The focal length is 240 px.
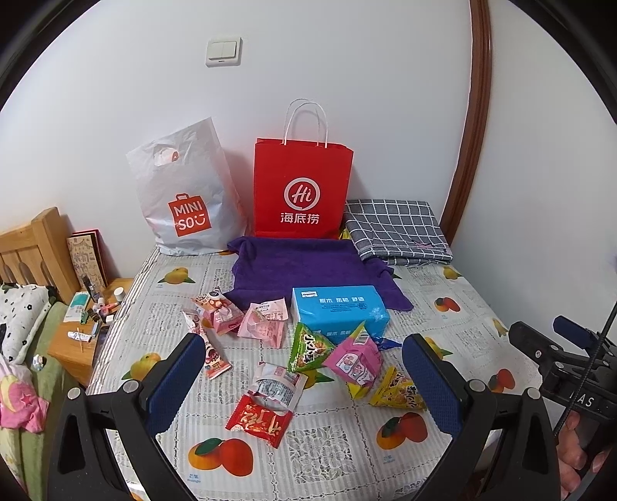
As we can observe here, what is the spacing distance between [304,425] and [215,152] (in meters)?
0.526

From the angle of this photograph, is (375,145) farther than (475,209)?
No

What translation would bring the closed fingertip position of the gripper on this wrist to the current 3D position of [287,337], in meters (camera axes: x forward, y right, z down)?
(0.262, -0.030, 0.084)

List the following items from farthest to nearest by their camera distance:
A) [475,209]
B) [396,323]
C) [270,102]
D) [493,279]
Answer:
[475,209] → [493,279] → [270,102] → [396,323]

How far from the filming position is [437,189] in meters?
0.723

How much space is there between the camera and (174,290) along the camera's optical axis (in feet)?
1.458

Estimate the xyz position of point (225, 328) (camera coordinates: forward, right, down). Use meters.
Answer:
(0.357, -0.128, 0.098)

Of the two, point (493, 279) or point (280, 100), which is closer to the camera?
point (280, 100)

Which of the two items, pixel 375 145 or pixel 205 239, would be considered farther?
pixel 375 145

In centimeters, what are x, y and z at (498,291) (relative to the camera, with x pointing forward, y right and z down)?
(57.9, 63.2, 7.6)

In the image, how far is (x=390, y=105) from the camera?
53.3 cm

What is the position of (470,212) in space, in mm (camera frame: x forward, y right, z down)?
(687, 599, -199)

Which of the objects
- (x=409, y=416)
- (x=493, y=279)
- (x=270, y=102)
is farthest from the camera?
(x=493, y=279)

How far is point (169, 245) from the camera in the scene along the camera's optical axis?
53.4 centimetres

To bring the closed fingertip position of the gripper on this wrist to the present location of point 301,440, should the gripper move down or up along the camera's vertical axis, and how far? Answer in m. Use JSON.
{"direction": "down", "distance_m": 0.187}

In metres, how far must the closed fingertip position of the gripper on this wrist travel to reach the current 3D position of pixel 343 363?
0.179

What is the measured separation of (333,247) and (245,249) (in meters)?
0.227

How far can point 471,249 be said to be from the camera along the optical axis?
2.307 feet

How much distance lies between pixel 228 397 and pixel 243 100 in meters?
0.641

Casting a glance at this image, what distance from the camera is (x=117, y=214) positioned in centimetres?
57.4

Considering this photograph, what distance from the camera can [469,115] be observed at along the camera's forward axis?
0.541m

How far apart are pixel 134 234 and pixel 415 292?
33.59 inches

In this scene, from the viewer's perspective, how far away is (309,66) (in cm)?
44.5

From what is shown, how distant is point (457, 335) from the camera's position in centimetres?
41.3

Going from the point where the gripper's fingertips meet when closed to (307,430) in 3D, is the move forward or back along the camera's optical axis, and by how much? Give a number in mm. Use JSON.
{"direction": "forward", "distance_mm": 128}

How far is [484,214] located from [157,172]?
95.1 centimetres

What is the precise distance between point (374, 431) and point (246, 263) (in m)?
0.414
